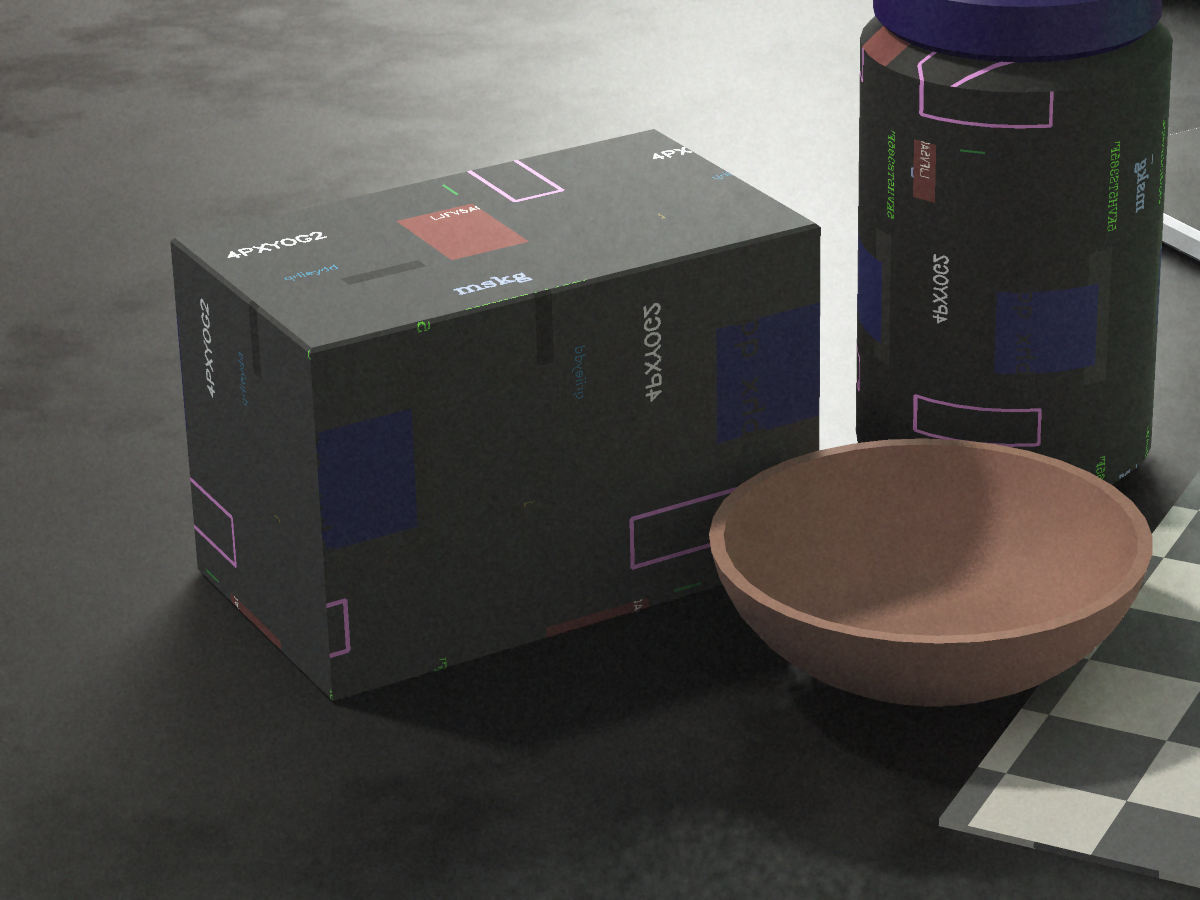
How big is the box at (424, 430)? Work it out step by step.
True size ≈ 13.9 cm
Edges: (191, 484), (819, 341)
Apparent size = √((819 - 191)² + (484 - 341)²) = 644 px
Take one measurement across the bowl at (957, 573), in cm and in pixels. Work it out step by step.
True size ≈ 8.5 cm
Edges: (715, 564), (1142, 581)
Apparent size = √((1142 - 715)² + (581 - 564)²) = 427 px
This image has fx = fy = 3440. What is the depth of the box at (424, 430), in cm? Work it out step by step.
Distance from the camera = focal length · true size / apparent size = 3440 · 13.9 / 644 = 74.2 cm
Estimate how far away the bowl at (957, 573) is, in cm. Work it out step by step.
Distance from the camera = focal length · true size / apparent size = 3440 · 8.5 / 427 = 68.5 cm
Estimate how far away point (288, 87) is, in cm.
103.9
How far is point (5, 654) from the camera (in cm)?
72.9
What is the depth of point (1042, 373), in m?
0.756
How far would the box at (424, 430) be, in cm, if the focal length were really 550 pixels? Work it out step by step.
Distance from the camera = focal length · true size / apparent size = 550 · 13.9 / 644 = 11.9 cm
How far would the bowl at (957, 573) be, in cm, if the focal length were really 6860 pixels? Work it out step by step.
Distance from the camera = focal length · true size / apparent size = 6860 · 8.5 / 427 = 136.6 cm
